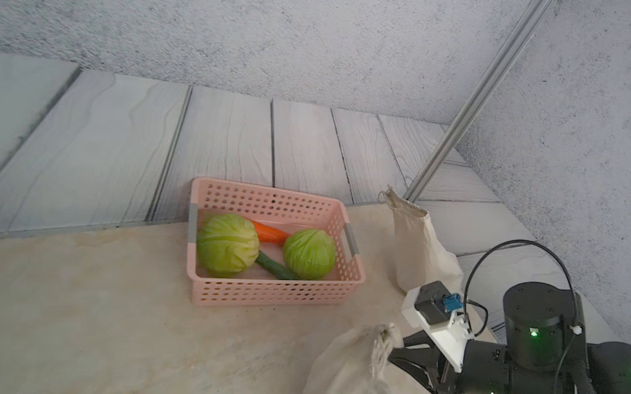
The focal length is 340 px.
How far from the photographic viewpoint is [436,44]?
69.0cm

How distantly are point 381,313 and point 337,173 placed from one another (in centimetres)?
31.7

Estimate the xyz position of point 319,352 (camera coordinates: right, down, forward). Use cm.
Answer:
(1.0, 24.9, 56.7)

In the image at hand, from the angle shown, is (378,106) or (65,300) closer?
(65,300)

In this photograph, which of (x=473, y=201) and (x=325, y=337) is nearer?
(x=325, y=337)

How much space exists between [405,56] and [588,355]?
0.58m

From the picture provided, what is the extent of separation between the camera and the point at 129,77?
0.51 m

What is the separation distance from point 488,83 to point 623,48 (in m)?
0.26

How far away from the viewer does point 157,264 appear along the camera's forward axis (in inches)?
22.92

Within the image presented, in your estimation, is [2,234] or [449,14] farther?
[449,14]

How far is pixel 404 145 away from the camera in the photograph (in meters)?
0.86

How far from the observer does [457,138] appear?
0.83m

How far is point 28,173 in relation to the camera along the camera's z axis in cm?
51.1

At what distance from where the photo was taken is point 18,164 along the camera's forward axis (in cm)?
50.1

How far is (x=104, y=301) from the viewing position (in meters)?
0.52

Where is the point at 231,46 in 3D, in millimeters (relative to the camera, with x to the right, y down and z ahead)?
(-116, -204, 537)

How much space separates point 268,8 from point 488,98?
572 millimetres
